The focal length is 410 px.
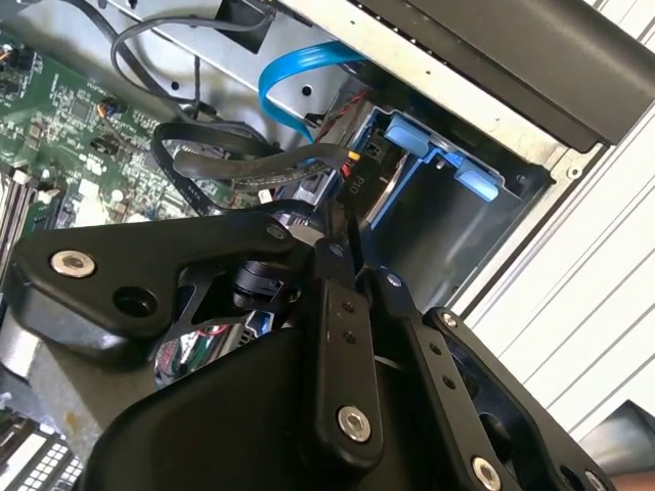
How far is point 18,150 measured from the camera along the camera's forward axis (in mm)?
297

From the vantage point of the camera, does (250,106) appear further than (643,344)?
No

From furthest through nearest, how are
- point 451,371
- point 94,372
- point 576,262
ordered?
1. point 576,262
2. point 451,371
3. point 94,372

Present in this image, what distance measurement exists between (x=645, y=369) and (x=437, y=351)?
389mm

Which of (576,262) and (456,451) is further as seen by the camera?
(576,262)

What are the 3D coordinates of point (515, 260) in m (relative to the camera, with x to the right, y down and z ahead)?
(0.074, 0.006, 0.158)

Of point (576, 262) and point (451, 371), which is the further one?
point (576, 262)

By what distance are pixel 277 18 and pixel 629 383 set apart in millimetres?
427

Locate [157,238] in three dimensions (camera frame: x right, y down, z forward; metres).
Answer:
(-0.037, -0.001, 0.087)

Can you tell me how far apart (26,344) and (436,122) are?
0.137 m

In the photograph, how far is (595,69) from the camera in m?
0.128

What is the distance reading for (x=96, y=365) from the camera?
0.067 metres

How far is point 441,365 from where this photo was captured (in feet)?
0.292

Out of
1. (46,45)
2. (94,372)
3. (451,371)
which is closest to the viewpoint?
(94,372)

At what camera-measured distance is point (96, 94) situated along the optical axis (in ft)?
0.920

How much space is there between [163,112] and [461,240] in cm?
22.4

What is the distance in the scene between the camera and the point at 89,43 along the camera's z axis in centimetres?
27.9

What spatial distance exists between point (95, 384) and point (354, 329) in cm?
5.0

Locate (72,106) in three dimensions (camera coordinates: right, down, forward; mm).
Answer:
(-180, -97, 284)

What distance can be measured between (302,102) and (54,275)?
0.519 ft

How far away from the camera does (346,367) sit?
0.252 ft

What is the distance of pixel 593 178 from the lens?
303 mm

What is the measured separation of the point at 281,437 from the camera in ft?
0.217
